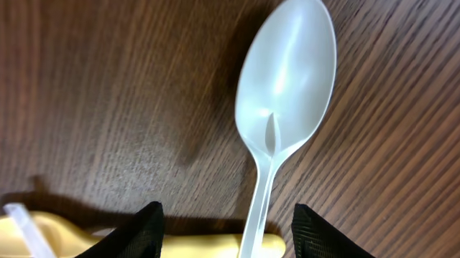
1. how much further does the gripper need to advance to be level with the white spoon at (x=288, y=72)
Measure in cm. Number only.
1.6
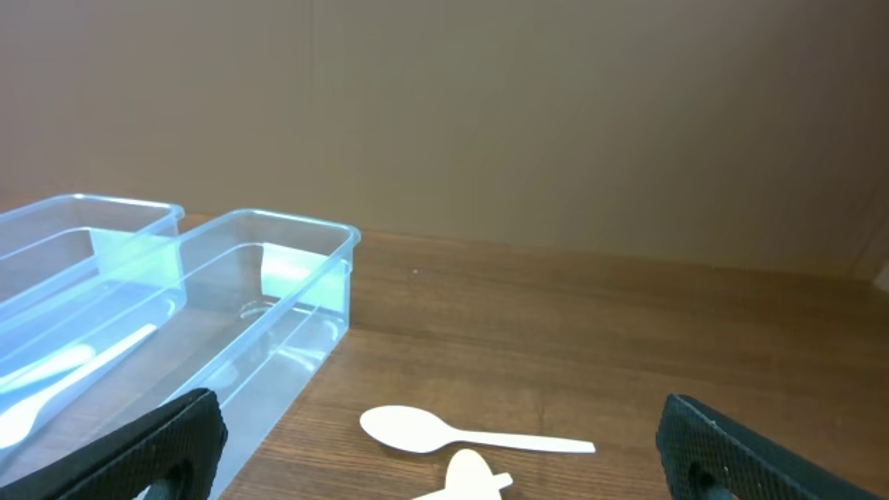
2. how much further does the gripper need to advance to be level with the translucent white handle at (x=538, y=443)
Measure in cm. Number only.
16.3
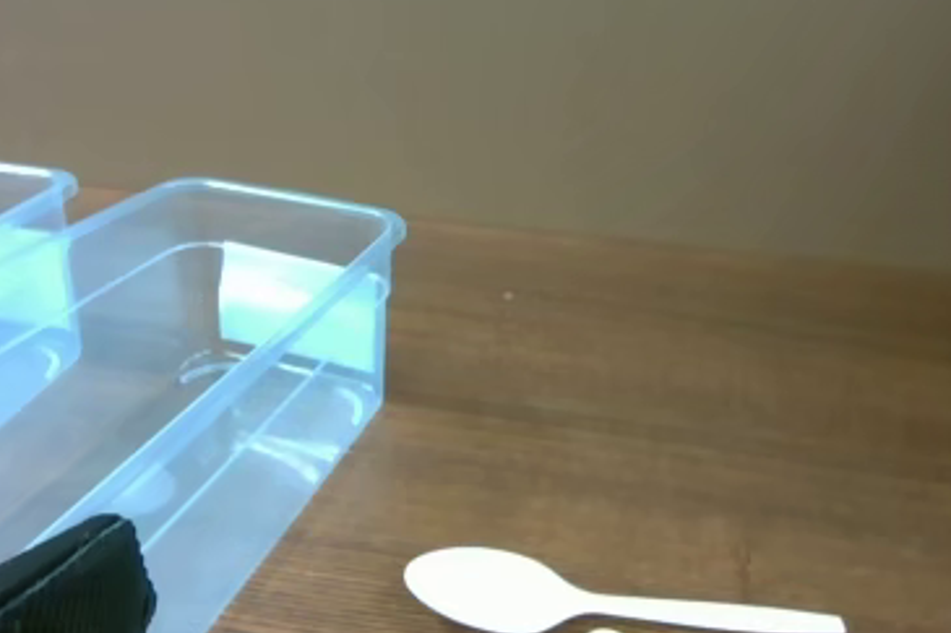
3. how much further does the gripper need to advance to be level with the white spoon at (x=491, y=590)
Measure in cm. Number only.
15.9
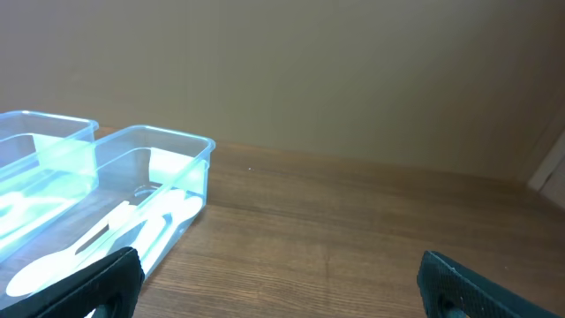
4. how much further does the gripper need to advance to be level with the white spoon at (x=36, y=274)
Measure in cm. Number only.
13.6
